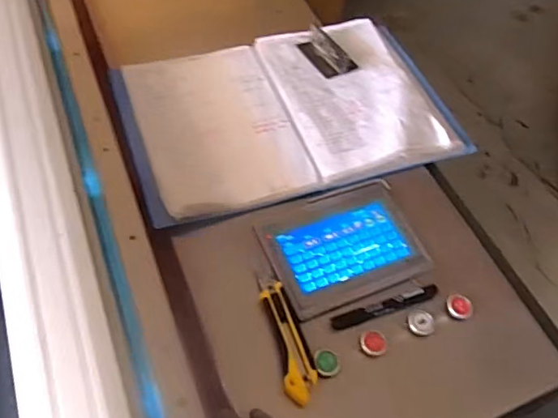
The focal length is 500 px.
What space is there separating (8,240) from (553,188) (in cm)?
165.9

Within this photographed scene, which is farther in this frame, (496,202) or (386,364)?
(496,202)

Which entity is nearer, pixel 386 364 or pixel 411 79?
pixel 386 364

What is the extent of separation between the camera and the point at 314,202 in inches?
26.34

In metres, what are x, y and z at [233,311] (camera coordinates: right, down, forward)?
(-0.053, 0.120, 0.584)

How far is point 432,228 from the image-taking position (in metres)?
0.656

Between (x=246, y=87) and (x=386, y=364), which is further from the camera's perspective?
(x=246, y=87)

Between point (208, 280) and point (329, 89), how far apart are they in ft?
1.205

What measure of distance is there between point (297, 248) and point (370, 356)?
0.157m

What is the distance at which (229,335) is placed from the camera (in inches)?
22.53

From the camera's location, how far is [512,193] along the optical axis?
1652mm

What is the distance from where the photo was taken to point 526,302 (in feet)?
2.042

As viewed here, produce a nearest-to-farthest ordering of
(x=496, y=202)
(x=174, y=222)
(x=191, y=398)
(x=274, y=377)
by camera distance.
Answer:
(x=191, y=398)
(x=274, y=377)
(x=174, y=222)
(x=496, y=202)

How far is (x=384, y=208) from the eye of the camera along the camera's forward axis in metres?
0.677

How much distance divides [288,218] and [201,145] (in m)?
0.160

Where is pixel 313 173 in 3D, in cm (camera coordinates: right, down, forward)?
(4.7, -4.8, 68.3)

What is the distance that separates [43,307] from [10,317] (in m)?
0.031

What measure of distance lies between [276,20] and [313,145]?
34.9cm

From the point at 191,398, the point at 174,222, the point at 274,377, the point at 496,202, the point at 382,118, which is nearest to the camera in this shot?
the point at 191,398

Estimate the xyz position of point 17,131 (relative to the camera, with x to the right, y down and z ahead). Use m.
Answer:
(-0.288, -0.085, 0.550)

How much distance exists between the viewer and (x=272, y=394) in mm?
554

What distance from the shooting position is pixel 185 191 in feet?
2.105

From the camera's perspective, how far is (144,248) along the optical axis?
509mm
